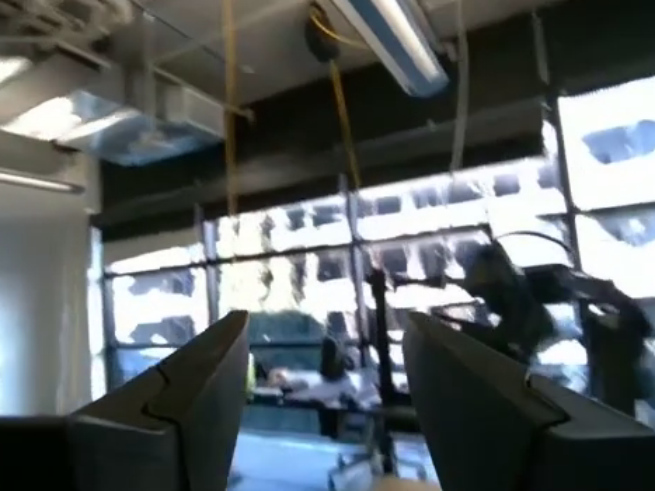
depth from camera for the spot at (18, 178)
(1) 4.86 meters
(2) 6.87 meters
(3) 3.44 meters
(4) 9.70 meters
3
depth from camera for the spot at (244, 236)
(1) 7.70 meters
(2) 4.15 meters
2
depth from camera for the spot at (498, 124)
(1) 3.03 meters
(2) 1.90 meters
1
